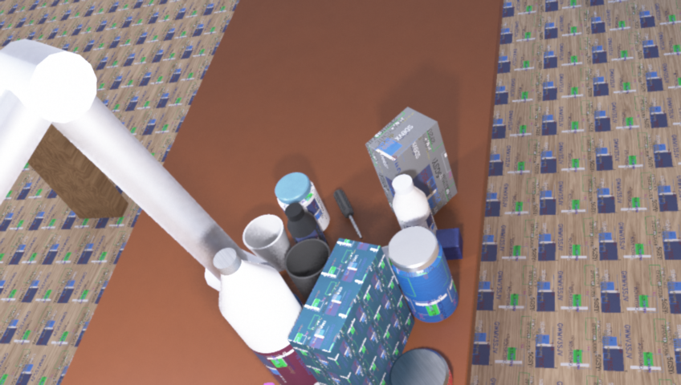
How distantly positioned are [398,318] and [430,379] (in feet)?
0.319

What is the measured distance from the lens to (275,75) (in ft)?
5.181

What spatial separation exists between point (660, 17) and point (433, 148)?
5.452ft

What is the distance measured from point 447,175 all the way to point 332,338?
41.6cm

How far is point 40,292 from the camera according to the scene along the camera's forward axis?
2.421 meters

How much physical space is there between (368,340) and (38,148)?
5.772 ft

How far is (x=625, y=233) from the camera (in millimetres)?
1874

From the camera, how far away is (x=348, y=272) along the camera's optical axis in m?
0.902

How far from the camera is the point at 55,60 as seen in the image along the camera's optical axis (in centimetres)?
71.2

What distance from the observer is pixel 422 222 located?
107.4cm

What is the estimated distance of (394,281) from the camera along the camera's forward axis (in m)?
0.971

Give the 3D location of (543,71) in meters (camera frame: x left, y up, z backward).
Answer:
(-0.687, 0.410, -2.367)

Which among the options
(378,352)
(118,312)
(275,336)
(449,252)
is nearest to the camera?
(275,336)

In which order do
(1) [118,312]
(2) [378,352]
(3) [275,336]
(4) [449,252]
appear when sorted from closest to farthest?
(3) [275,336], (2) [378,352], (4) [449,252], (1) [118,312]

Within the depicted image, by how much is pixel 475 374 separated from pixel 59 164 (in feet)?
5.007

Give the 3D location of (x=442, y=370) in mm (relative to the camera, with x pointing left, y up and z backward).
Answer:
(-139, -244, -958)

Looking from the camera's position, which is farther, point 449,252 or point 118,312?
point 118,312

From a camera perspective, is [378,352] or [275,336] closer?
[275,336]

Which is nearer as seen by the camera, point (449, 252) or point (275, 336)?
point (275, 336)

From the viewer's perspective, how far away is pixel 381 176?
113.1 cm

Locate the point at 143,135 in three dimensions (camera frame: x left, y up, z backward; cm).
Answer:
(80.1, 23.3, -283.6)

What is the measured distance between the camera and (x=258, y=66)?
1622 millimetres

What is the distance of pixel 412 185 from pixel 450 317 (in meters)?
0.206
